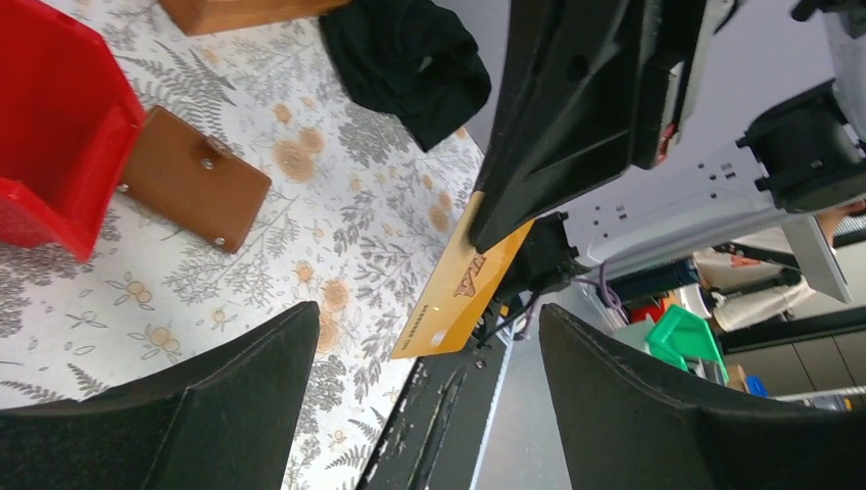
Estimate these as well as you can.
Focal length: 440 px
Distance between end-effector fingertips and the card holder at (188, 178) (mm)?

272 millimeters

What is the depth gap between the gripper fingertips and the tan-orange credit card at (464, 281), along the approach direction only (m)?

0.037 meters

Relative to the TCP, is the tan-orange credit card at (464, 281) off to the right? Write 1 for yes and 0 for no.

1

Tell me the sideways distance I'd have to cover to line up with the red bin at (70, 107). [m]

0.242 meters to the left

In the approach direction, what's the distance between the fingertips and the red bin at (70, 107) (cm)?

17.8 centimeters

